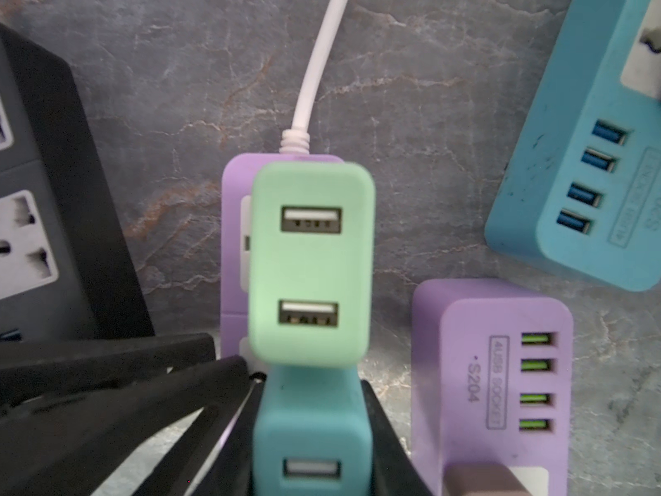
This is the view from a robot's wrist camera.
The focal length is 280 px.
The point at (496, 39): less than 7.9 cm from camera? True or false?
false
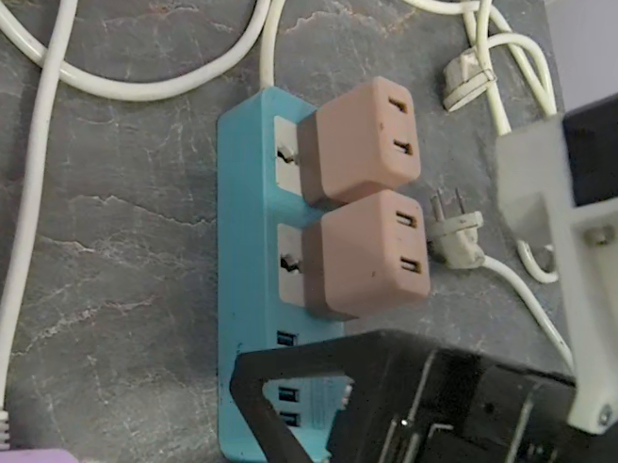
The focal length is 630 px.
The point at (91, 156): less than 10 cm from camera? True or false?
false
